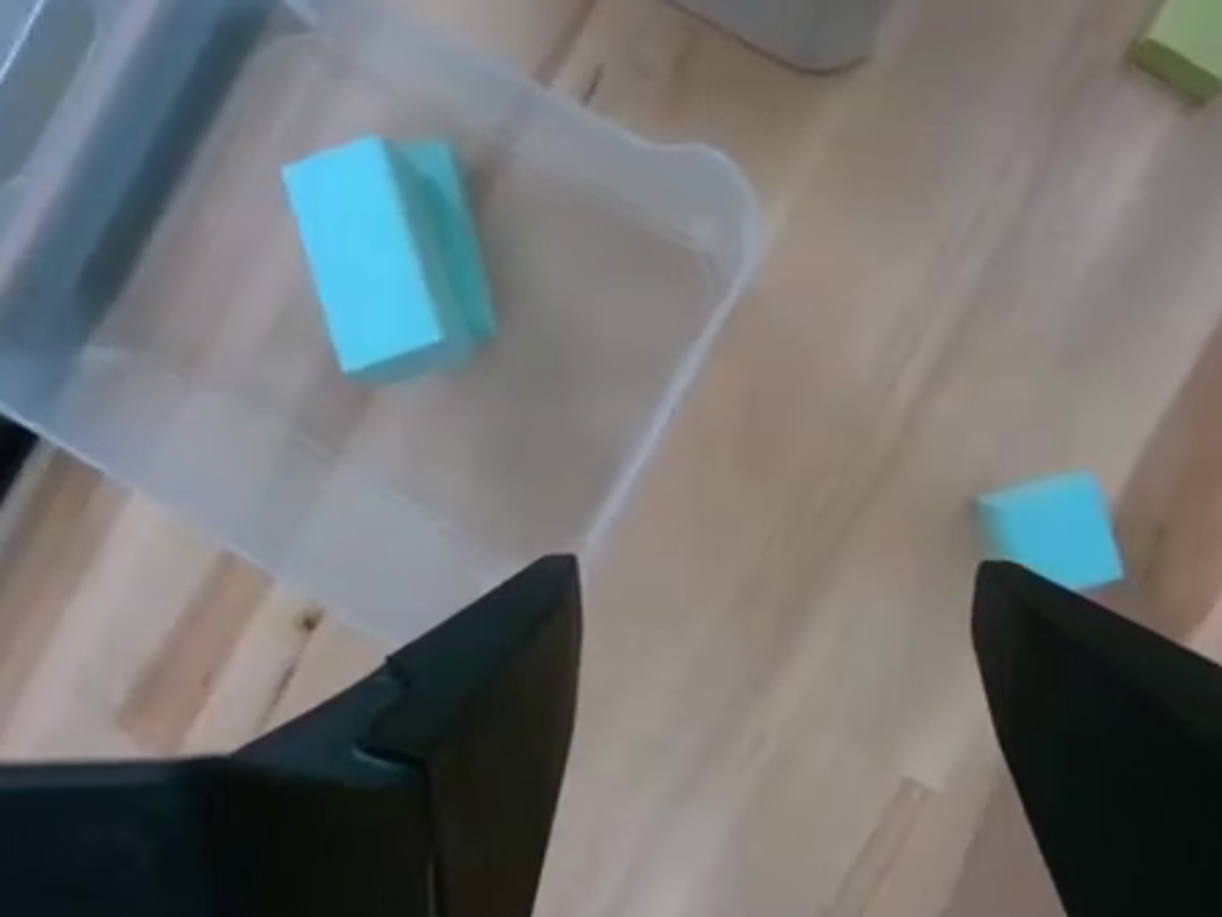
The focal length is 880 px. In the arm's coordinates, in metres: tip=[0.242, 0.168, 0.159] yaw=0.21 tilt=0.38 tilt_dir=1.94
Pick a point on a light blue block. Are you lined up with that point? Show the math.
Light blue block: pixel (385, 248)
Going straight down, the gripper lands at: (793, 526)
Offset right in the picture ~ -0.108 m
Offset up in the picture ~ 0.076 m
Picture right, in the arm's axes = (cos(yaw), sin(yaw)) = (cos(0.21), sin(0.21)) = (0.978, 0.208)
Picture up, in the arm's axes = (-sin(yaw), cos(yaw)) = (-0.208, 0.978)
Move = offset right * picture right + offset up * picture up = -0.108 * (0.978, 0.208) + 0.076 * (-0.208, 0.978) = (-0.121, 0.052) m
Goal = tip + move = (0.242, 0.168) + (-0.121, 0.052) = (0.121, 0.220) m
Length of the move = sqrt((-0.121)**2 + 0.052**2) = 0.132 m
Lined up (within 0.02 m)? 0.132 >= 0.02, so no
